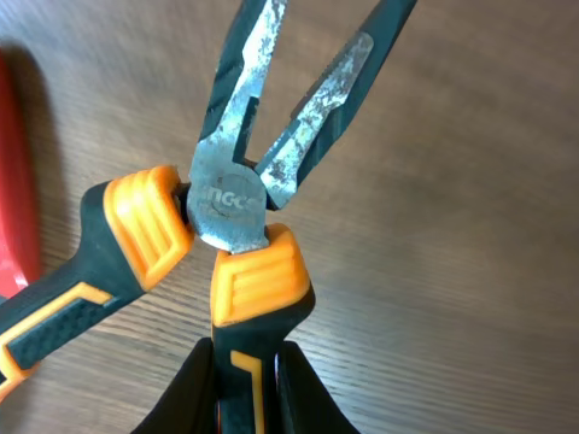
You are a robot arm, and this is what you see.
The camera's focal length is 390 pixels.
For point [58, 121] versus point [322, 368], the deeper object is point [322, 368].
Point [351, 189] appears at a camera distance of 161 mm.
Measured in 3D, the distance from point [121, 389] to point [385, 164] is 149 mm.
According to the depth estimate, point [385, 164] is 161 mm from the camera.
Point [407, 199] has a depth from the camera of 166 mm.
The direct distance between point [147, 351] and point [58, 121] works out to 101 mm.
